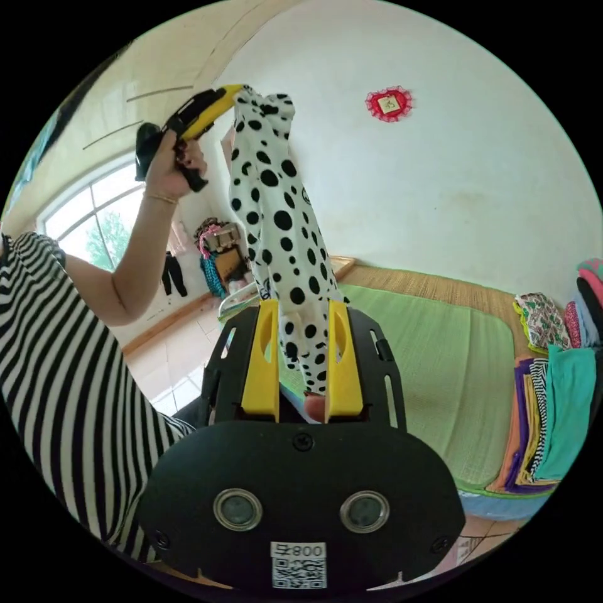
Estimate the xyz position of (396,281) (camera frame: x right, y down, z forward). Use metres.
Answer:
(0.529, -0.144, 0.932)

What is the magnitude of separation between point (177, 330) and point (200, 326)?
20.49 inches

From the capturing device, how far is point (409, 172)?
26.11 inches

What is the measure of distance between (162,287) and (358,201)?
3062 millimetres

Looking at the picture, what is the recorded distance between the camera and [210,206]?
2.494 m

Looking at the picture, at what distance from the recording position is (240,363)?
0.074 m

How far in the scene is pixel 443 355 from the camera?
1.559 feet

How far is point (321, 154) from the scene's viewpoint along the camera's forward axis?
92.9 centimetres

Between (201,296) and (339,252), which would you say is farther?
(201,296)

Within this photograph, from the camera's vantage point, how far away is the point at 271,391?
0.065 metres

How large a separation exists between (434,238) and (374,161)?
0.549m

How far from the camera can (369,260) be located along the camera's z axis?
1.162m

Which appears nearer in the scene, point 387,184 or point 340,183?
point 387,184

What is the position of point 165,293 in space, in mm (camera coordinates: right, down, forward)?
(-2338, -220, 2430)

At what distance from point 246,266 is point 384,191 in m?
2.094

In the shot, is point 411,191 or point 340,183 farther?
point 340,183

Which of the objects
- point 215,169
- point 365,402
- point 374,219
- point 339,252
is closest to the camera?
point 365,402

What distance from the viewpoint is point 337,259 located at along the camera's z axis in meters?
1.278

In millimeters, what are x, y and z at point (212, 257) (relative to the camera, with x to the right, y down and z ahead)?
(-1285, -684, 2226)

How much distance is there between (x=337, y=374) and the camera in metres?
0.071

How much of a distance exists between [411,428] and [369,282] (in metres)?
0.811

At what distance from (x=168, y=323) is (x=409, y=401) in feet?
11.356

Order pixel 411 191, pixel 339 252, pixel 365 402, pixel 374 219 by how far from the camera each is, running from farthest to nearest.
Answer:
pixel 339 252 > pixel 374 219 > pixel 411 191 > pixel 365 402
